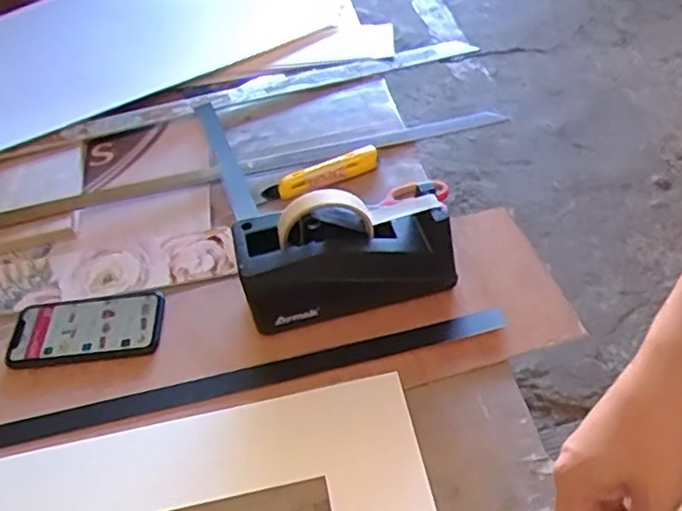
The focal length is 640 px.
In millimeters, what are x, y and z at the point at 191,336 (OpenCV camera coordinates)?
(-147, 80, 629)

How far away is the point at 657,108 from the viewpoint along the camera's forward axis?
2.02m

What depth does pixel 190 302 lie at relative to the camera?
0.66 metres

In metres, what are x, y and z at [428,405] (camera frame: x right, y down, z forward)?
(0.077, 0.132, 0.562)

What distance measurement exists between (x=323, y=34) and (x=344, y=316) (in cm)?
55.6

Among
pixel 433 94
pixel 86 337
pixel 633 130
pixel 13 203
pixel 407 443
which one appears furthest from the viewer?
pixel 433 94

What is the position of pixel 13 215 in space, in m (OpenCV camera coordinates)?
(-0.384, -0.047, 0.750)

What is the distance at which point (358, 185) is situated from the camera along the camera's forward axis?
2.551 feet

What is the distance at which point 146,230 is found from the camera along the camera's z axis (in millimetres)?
738

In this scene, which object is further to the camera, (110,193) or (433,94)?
(433,94)

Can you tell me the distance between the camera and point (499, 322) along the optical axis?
0.60 m

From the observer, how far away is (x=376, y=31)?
1.02 meters

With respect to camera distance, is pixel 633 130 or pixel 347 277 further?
pixel 633 130

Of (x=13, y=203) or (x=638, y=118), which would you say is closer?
(x=13, y=203)

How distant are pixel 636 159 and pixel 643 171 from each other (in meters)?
0.04

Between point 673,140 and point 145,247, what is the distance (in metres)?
1.73

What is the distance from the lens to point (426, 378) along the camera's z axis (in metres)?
0.58

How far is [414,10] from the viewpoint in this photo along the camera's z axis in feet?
8.59

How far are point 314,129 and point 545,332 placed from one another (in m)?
0.42

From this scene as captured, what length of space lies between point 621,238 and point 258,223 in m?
1.44

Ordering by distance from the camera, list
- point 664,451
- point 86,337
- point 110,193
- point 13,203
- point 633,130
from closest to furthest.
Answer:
point 664,451 < point 86,337 < point 110,193 < point 13,203 < point 633,130

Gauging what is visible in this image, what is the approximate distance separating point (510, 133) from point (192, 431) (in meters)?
1.64

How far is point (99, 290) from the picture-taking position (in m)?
0.69
